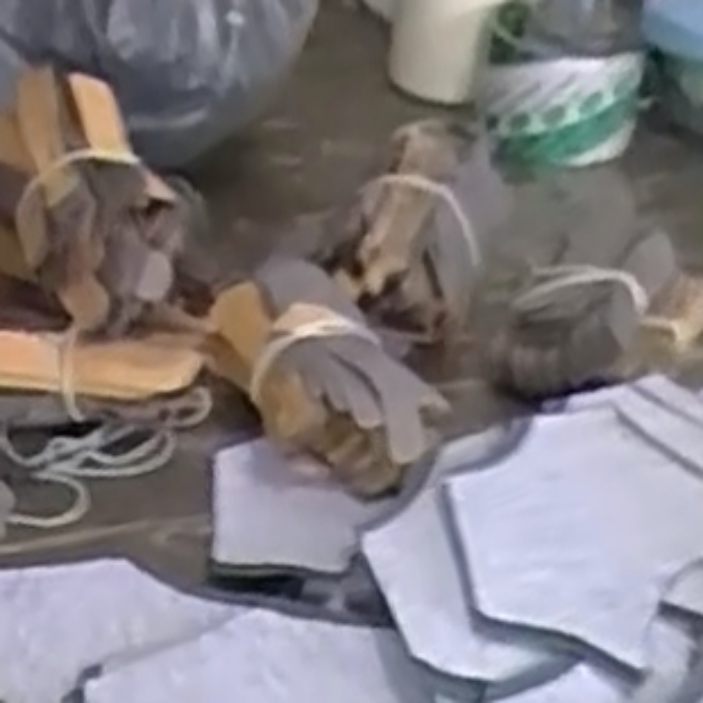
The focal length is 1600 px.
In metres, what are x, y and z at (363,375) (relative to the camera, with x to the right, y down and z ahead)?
(0.004, 0.009, 0.589)

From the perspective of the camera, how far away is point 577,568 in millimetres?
511

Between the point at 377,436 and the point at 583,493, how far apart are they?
7.3cm

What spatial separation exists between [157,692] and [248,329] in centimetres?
19.7

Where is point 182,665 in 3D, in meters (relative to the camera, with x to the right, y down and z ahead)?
(-0.054, 0.100, 0.503)

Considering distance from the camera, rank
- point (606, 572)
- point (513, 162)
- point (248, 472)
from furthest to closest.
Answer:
point (513, 162), point (248, 472), point (606, 572)

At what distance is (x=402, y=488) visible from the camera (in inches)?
22.46

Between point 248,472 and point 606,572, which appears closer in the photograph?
point 606,572

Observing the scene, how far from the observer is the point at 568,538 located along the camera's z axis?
0.526 m

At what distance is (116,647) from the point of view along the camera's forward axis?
0.511 m

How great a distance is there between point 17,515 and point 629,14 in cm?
44.4

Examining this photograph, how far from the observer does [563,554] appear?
1.703 ft

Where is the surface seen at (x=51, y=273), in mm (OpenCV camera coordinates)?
(-111, -29, 583)

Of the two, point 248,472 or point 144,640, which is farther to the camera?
point 248,472

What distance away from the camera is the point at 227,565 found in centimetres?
55.6

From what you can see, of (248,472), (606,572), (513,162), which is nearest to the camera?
(606,572)

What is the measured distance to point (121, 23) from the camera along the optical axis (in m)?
0.666

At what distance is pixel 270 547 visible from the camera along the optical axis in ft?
1.839

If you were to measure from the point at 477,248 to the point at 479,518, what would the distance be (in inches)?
7.97

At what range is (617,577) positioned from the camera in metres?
0.508

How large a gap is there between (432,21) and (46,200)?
1.152ft

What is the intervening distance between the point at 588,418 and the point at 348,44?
16.75 inches
